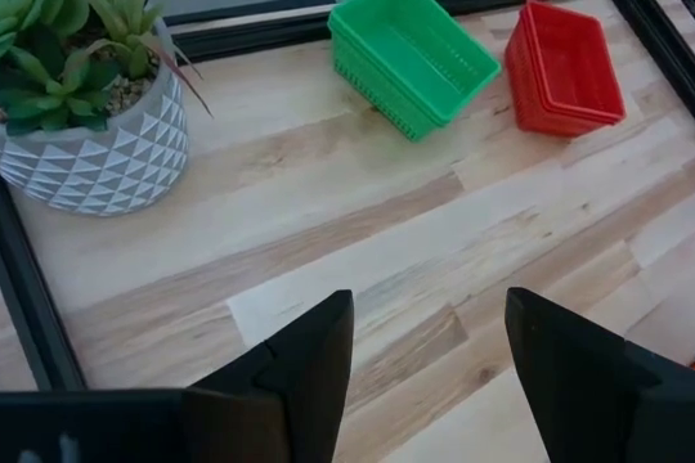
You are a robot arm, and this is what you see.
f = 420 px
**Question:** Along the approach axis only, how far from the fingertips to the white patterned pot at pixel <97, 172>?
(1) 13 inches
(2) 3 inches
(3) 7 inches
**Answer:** 3

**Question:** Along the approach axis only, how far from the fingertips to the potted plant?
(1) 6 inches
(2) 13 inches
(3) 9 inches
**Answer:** 1

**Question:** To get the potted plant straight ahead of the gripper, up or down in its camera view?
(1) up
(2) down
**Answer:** 1

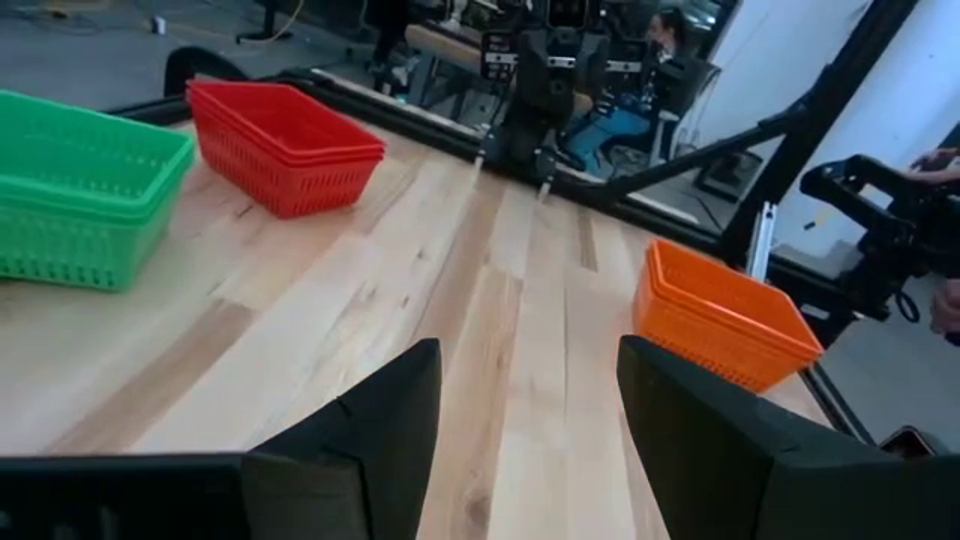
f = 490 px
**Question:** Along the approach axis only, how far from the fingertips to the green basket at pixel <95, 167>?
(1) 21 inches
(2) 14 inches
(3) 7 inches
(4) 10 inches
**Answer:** 4

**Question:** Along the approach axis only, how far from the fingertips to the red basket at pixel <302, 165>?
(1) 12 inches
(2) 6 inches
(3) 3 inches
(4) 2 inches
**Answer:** 1

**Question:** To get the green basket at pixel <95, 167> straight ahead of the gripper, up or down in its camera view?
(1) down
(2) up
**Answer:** 2

